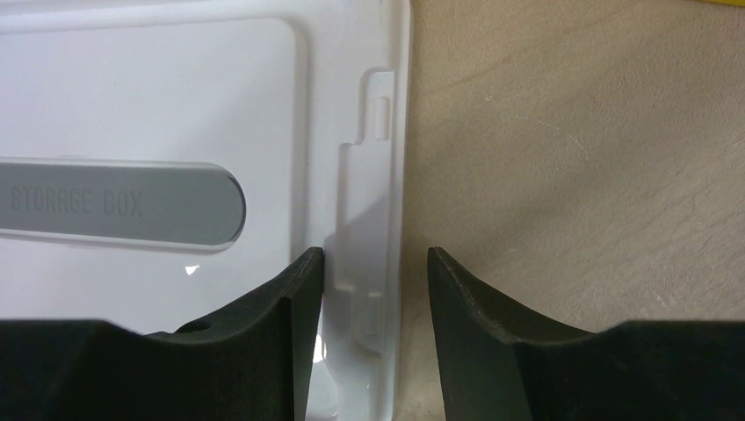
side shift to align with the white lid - 2.0 inches to the left
